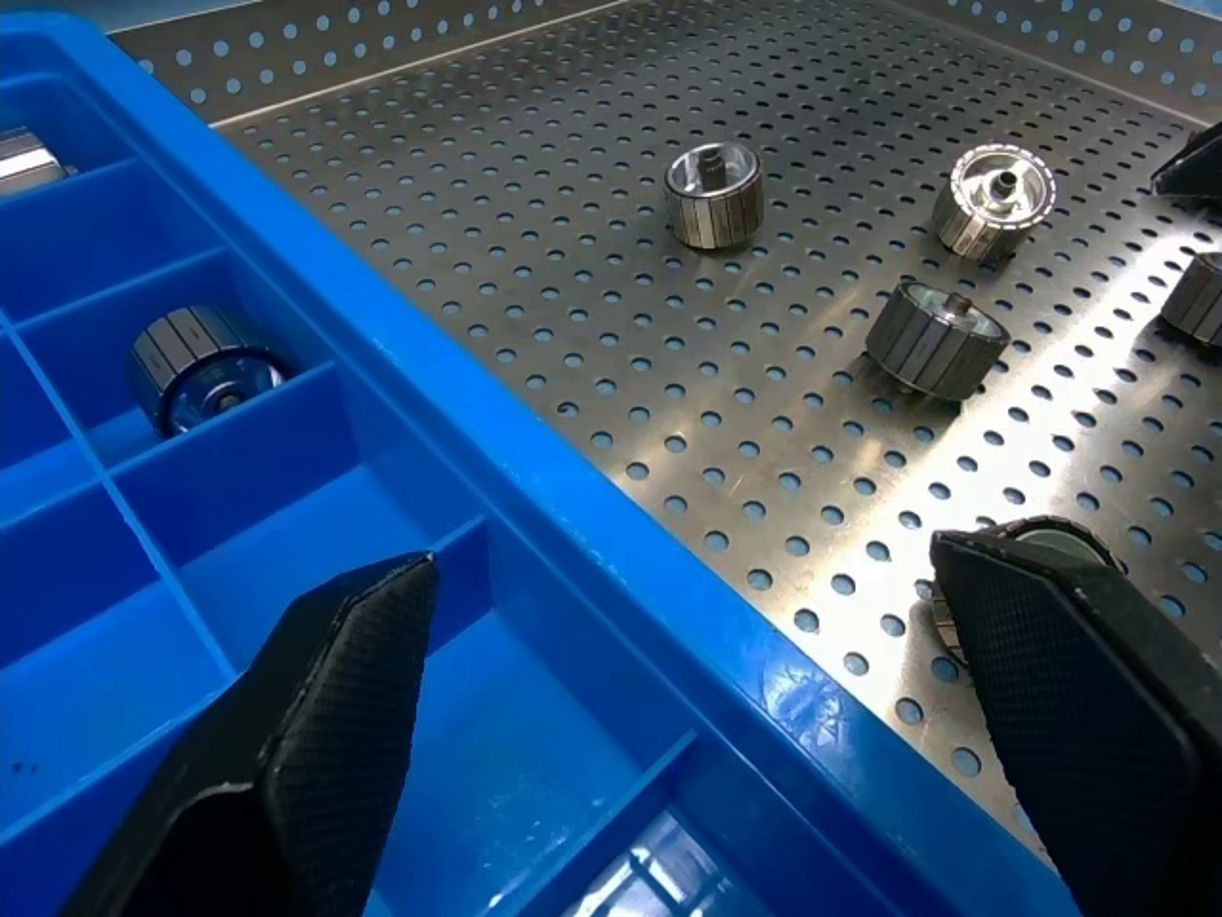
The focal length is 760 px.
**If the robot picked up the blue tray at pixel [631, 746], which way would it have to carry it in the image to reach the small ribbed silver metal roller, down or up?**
up

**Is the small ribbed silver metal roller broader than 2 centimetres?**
yes

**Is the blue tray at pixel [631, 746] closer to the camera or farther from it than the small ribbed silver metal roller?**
closer

